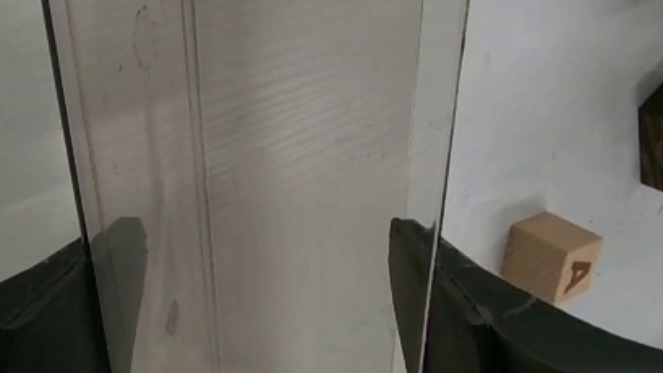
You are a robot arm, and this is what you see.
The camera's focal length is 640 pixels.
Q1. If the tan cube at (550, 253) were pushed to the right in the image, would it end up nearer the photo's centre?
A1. no

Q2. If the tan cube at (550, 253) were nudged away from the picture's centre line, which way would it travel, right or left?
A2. right

